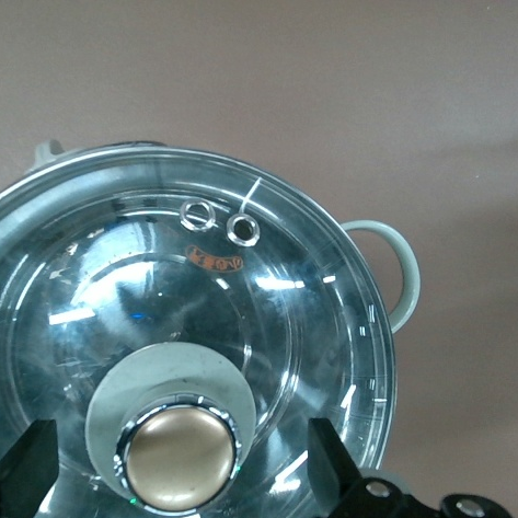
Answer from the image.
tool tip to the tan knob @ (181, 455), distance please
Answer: The tan knob @ (181, 455) is 1 centimeter away.
